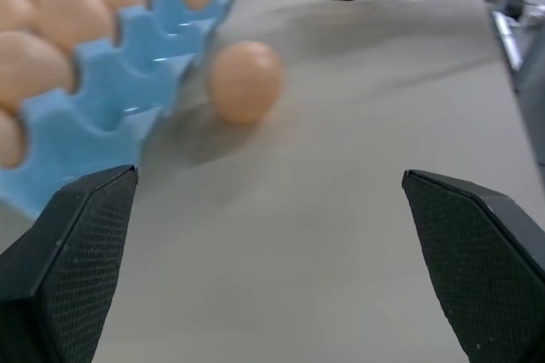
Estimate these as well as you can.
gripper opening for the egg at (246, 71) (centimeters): 3.9
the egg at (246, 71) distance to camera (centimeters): 20.3
